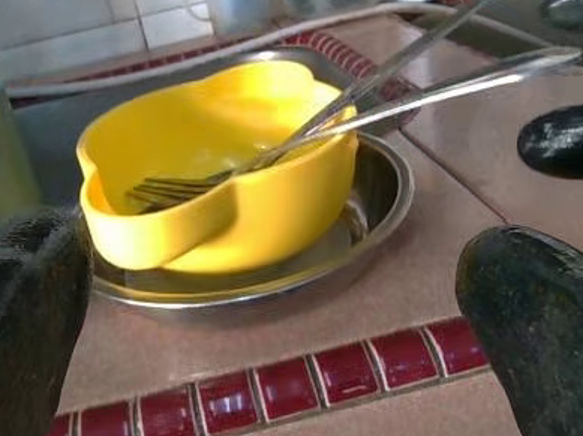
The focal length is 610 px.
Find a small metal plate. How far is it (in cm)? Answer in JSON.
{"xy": [207, 300], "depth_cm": 19.4}
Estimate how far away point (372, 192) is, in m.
0.26
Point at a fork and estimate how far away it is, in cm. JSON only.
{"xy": [158, 192], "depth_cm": 27.0}
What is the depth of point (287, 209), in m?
0.21
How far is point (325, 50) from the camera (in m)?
0.57
